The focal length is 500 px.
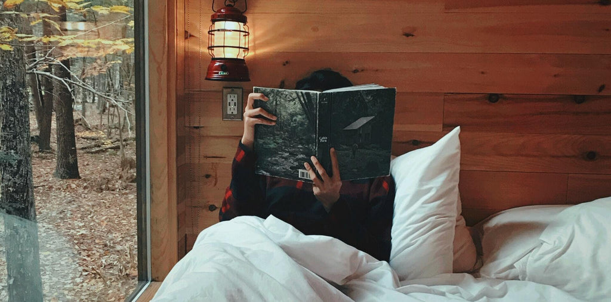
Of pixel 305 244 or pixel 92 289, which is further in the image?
pixel 92 289

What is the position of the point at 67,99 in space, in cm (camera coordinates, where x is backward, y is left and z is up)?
(-120, 57, 12)

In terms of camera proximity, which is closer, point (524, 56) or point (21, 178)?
point (21, 178)

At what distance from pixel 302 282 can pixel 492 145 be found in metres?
1.03

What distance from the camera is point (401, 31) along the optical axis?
1.70 meters

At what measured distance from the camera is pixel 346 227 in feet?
4.69

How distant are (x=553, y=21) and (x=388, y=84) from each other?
0.57 m

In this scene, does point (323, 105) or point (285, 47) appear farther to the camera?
point (285, 47)

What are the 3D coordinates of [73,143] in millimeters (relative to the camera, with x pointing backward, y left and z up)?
(-1231, 568, 19)

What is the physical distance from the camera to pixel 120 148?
1551 millimetres

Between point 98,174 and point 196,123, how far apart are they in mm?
477

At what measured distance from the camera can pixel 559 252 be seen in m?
1.23

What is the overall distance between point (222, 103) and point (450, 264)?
0.93 metres

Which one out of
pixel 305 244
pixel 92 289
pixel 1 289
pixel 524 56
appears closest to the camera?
pixel 1 289

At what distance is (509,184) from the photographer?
1.72 metres

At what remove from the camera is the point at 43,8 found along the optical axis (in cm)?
106

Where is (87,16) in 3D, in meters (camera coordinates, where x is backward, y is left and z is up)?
(-1.30, 0.56, 0.35)

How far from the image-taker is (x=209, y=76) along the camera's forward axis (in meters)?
1.66

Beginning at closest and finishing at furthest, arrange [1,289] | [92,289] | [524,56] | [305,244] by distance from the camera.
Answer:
[1,289]
[305,244]
[92,289]
[524,56]

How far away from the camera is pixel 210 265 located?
98 cm

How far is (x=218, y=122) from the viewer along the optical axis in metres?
1.79

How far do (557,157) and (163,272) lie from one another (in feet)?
4.67

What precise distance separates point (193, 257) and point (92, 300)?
1.58 ft
